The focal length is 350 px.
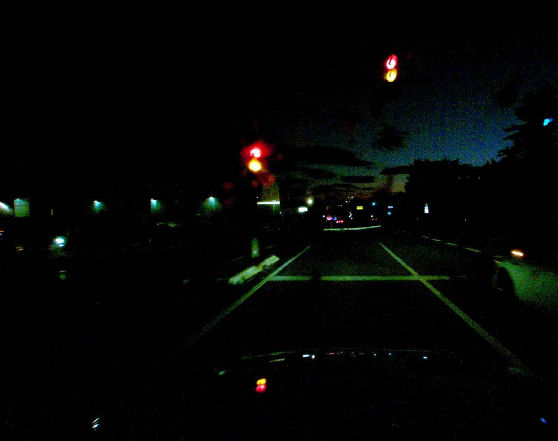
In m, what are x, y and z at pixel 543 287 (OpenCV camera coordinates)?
(3.36, 0.86, 3.94)

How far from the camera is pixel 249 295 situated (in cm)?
682

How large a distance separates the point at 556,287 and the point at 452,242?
47.8ft

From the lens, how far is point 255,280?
8.44 metres

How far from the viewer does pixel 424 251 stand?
1330cm

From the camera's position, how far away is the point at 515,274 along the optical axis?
465 cm

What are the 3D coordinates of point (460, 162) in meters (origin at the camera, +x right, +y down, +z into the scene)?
(33.52, -10.66, 59.85)

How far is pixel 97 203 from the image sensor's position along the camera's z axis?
75492mm

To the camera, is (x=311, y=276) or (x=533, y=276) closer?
(x=533, y=276)

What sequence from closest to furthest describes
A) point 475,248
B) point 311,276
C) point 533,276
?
1. point 533,276
2. point 311,276
3. point 475,248

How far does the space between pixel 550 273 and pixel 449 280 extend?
366 cm

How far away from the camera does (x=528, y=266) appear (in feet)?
14.2

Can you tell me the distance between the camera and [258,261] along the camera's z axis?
35.4 ft

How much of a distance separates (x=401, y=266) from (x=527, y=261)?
528 centimetres

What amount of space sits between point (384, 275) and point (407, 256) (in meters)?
4.30

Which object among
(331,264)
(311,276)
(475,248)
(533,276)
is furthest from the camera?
(475,248)

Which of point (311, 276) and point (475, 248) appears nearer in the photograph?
point (311, 276)

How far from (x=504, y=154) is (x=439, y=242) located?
68.0 feet

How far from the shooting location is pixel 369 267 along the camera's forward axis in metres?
9.61

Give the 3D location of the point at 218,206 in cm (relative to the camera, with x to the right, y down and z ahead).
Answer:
(-1116, -264, 7086)

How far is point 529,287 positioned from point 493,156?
3463 centimetres

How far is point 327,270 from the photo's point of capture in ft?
31.1
